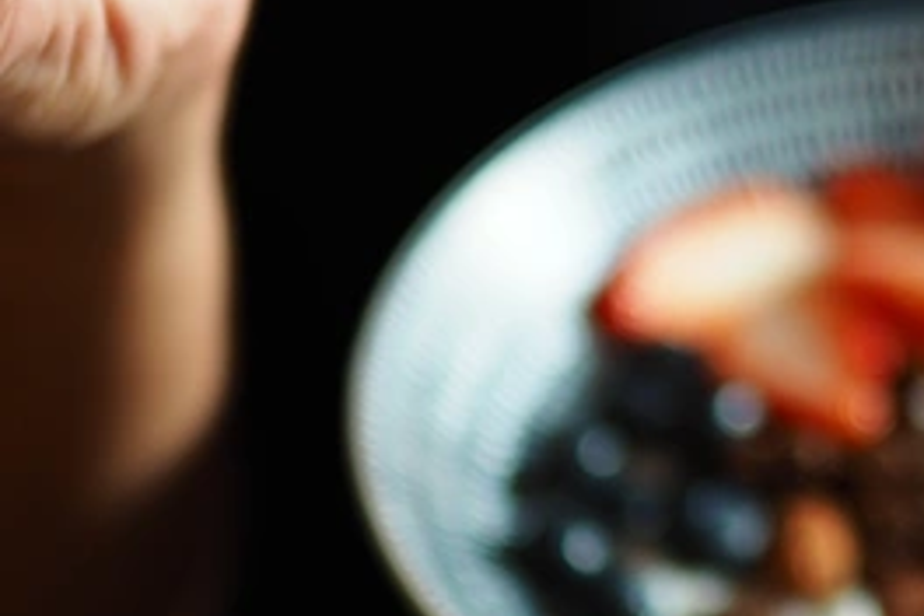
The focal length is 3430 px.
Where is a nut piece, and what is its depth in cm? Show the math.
Location: (813, 547)
Endpoints: (810, 491), (820, 600)
Apparent size = √((820 − 810)² + (600 − 491)²) = 109 px
True size ≈ 1.5 cm
Distance from the camera = focal length × true size ÷ apparent size = 3430 × 1.5 ÷ 109 = 47.2 cm
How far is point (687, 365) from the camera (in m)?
0.516
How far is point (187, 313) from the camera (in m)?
0.472
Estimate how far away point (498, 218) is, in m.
0.529
